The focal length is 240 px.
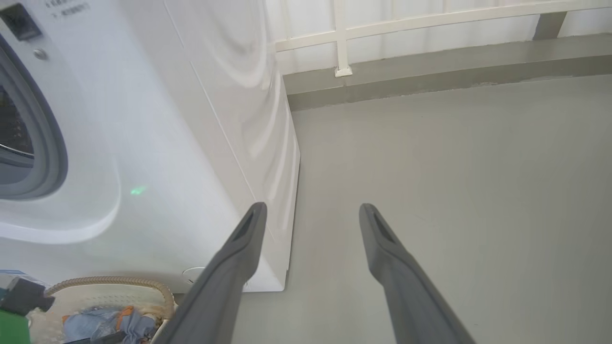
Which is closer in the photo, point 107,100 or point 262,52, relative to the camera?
point 107,100

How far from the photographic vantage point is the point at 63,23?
13.5 cm

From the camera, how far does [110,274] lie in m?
0.387

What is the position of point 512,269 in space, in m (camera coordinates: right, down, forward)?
(0.340, 0.163, 0.376)

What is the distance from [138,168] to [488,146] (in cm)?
71.1

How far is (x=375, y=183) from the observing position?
1.852 feet

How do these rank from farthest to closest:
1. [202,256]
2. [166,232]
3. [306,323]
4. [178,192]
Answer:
[306,323]
[202,256]
[166,232]
[178,192]

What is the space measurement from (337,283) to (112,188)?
14.31 inches

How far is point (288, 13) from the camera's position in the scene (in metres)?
0.754

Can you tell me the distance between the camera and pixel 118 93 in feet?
0.546

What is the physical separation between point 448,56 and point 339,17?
426 mm

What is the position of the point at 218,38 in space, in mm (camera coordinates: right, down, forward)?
(-94, -140, 244)

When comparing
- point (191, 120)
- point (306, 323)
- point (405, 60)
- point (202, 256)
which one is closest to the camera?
point (191, 120)

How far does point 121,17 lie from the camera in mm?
135

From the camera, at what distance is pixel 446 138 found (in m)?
0.626

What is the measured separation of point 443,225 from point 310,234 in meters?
0.266

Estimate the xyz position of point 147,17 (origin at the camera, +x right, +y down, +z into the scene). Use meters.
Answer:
(-0.107, -0.104, 0.152)

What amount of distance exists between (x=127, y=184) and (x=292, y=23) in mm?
757

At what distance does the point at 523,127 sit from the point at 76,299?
3.422 feet

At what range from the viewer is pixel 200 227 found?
27.7 cm

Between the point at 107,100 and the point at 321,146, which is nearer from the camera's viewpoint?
the point at 107,100

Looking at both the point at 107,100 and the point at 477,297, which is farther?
the point at 477,297

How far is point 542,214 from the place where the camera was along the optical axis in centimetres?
42.7
